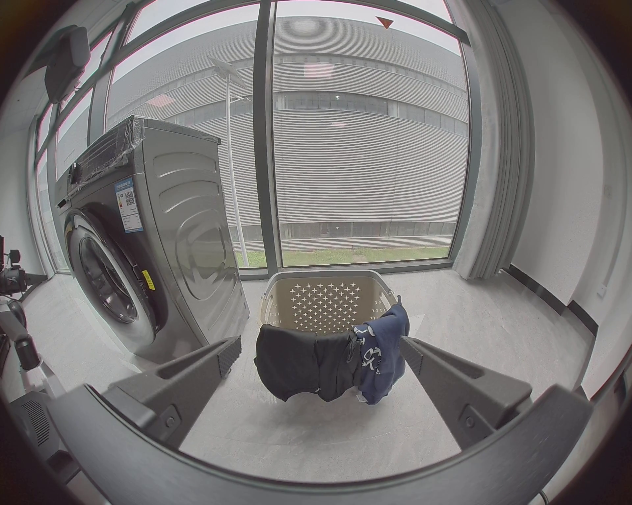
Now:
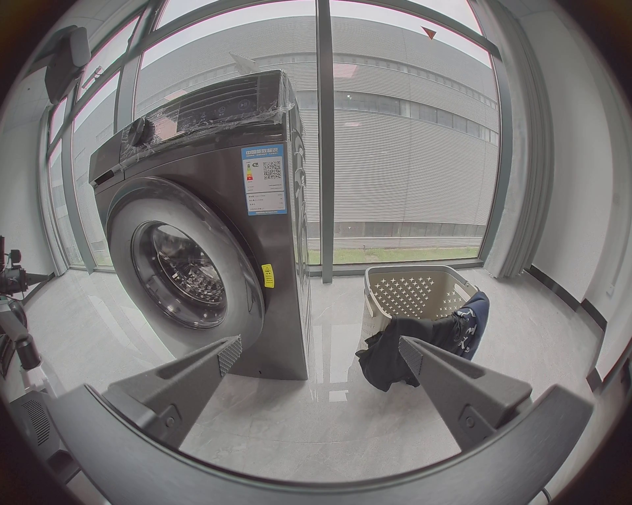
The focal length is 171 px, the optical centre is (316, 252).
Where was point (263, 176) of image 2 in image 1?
[126, 203]
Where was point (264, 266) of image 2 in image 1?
[143, 272]
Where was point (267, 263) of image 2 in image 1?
[144, 270]
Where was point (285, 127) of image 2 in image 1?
[133, 164]
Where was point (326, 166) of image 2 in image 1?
[260, 169]
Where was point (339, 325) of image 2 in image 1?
hidden
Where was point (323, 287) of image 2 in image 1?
hidden
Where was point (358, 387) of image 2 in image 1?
hidden
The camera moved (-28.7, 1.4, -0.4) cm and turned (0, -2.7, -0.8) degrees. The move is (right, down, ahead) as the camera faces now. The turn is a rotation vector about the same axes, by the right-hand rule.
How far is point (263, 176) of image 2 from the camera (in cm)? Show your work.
In image 1: (126, 203)
Lens distortion: too large to triangulate
Estimated depth ≈ 24.4 cm
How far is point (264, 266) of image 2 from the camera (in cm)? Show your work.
In image 1: (143, 272)
Lens distortion: too large to triangulate
Estimated depth ≈ 31.4 cm
